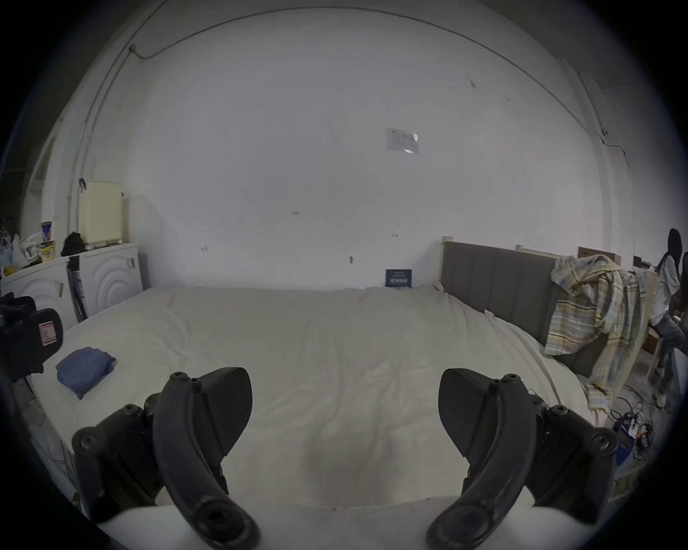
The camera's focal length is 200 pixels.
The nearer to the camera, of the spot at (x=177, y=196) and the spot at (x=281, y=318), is the spot at (x=281, y=318).
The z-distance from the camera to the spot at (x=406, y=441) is 10.6 inches.
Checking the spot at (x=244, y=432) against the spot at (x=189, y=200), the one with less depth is the spot at (x=244, y=432).
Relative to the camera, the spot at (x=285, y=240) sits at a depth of 46.3 inches.
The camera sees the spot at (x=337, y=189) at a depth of 44.8 inches.
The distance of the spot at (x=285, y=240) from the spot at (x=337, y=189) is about 16.9 inches.
